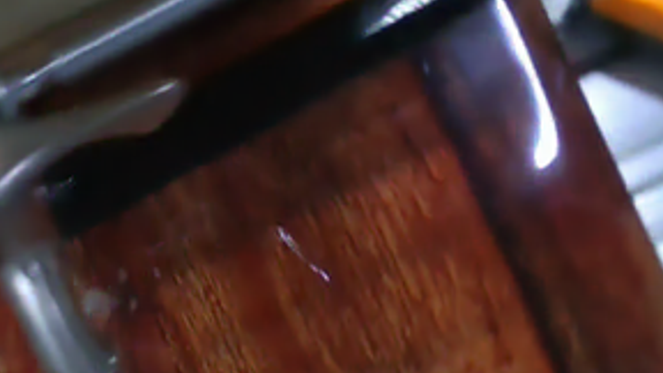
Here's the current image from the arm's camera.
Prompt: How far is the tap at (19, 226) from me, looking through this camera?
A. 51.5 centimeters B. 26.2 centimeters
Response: B

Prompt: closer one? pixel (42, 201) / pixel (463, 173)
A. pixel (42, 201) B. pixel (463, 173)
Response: A

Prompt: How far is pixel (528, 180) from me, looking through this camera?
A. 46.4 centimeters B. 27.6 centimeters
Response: A

